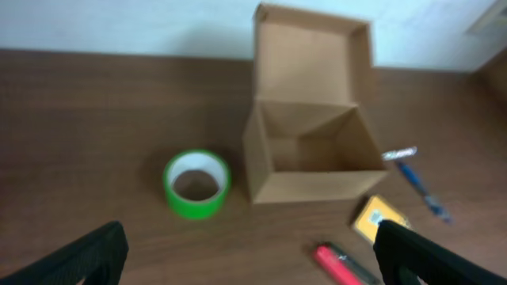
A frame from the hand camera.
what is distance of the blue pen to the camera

0.488 m

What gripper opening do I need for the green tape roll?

0.089 m

